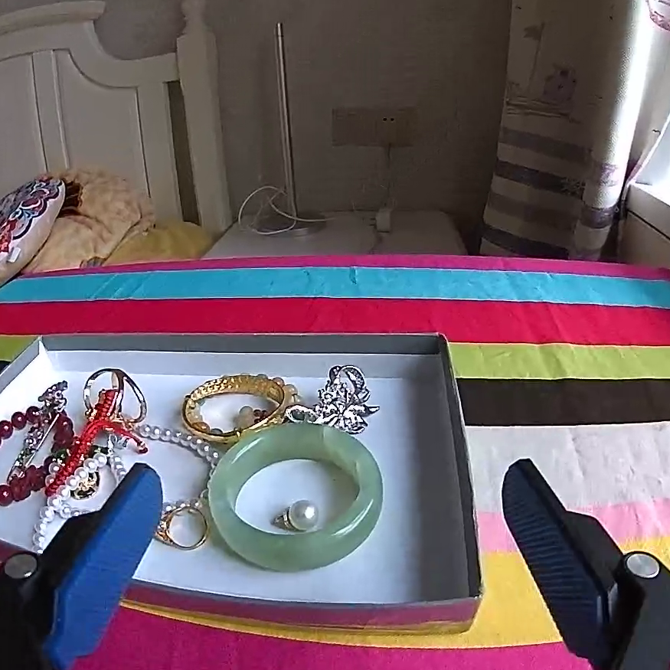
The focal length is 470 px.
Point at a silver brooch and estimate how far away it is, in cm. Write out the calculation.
Pixel: (341, 406)
Edge pixels: (319, 390), (358, 433)
Span in the image = √((358 − 319)² + (433 − 390)²) = 58 px
Physical span ≈ 3.1 cm
Depth = focal length × physical span ÷ span in the image = 470 × 3.1 ÷ 58 = 25.1 cm
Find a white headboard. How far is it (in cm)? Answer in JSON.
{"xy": [26, 96], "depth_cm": 94.8}
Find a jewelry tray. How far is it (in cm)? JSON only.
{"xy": [413, 576], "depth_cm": 17.7}
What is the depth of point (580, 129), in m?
0.636
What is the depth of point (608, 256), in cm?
57.8
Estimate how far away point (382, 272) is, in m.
0.438
